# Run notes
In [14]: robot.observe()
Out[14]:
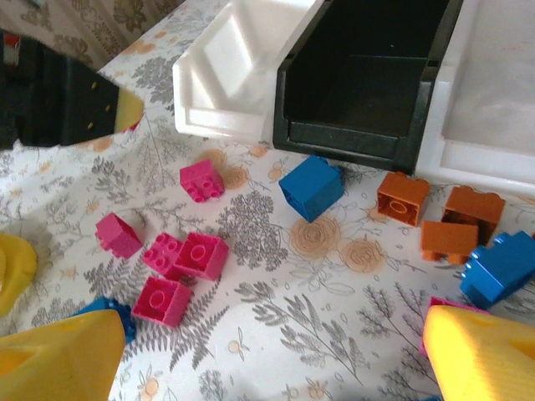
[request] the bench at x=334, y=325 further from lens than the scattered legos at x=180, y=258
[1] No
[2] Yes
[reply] 1
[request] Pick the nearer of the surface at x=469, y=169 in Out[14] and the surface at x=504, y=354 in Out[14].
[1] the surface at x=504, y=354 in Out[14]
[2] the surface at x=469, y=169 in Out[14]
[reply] 1
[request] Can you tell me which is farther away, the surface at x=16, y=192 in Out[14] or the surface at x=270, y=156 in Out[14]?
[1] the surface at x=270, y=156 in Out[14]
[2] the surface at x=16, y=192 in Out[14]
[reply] 2
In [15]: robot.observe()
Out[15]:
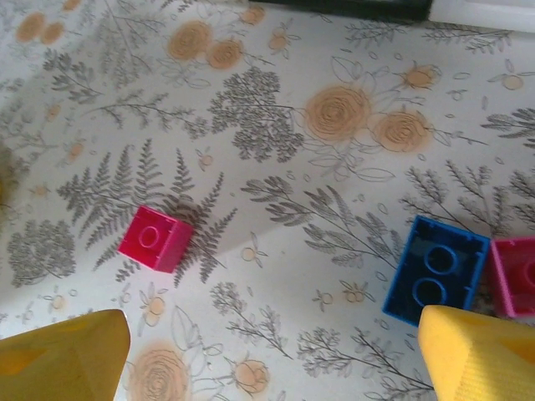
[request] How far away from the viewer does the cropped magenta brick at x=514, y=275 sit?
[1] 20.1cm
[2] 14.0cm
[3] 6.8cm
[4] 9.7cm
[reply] 2
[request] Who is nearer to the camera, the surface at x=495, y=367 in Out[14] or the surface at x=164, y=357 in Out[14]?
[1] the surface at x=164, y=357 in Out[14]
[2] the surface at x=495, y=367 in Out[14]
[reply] 2
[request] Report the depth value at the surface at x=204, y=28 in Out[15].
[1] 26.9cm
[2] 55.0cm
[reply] 1
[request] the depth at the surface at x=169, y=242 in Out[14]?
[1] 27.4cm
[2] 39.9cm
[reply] 1
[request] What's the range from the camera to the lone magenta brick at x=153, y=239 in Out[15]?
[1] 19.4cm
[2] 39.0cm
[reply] 1
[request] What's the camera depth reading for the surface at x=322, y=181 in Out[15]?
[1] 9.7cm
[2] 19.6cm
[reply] 2
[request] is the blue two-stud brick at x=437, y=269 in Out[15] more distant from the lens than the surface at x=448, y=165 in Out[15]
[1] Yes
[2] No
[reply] 2
